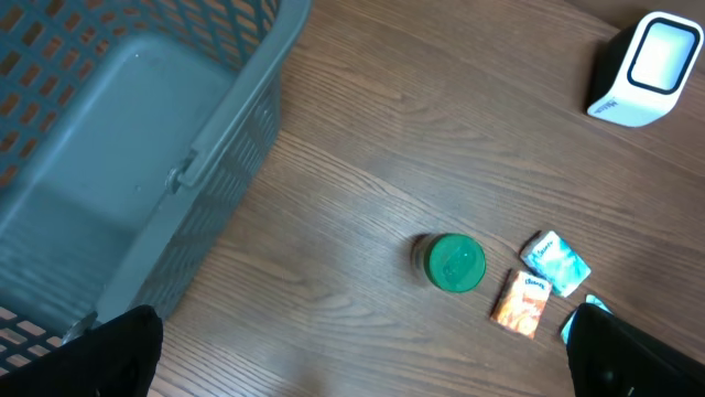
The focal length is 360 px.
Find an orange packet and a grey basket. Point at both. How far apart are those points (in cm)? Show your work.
Orange packet: at (520, 308), depth: about 45.3 cm
Grey basket: at (140, 111), depth: about 46.8 cm
Gap across the image: about 55.4 cm
Depth gap = 46.8 - 45.3 = 1.5 cm
Total distance = sqrt(gap across the image^2 + depth gap^2) = sqrt(55.4^2 + 1.5^2) = 55.4 cm
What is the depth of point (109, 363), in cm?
7.6
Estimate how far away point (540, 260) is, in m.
0.465
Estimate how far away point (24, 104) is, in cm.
39.1
